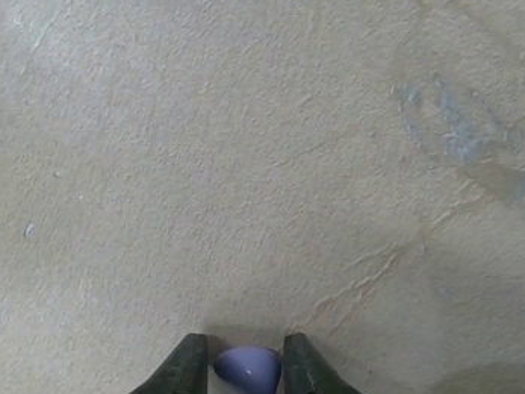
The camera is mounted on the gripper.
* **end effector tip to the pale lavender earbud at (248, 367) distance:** 0.005 metres
